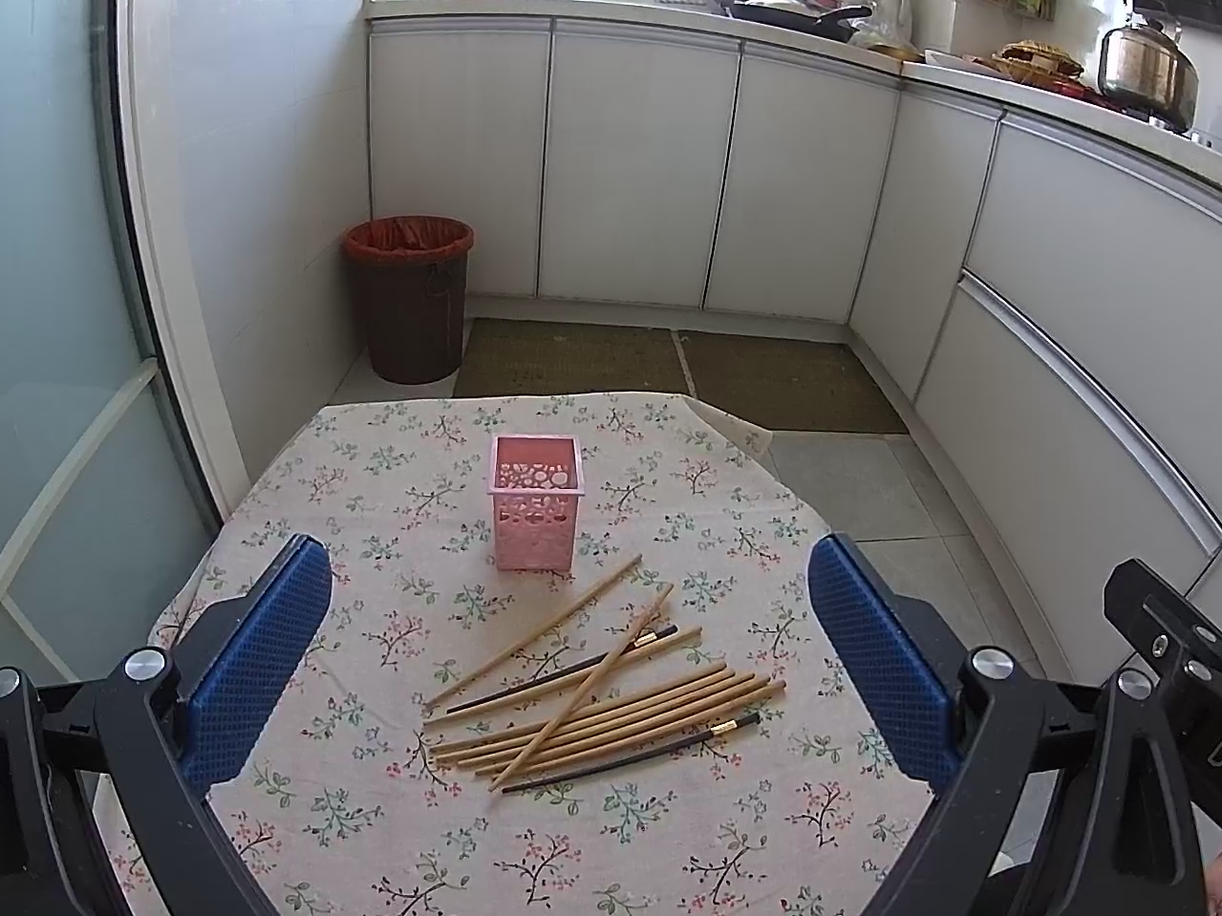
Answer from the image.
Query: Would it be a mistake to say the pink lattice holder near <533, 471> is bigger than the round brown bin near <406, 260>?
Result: Yes
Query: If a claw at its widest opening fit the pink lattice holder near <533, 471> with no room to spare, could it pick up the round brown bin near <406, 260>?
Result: No
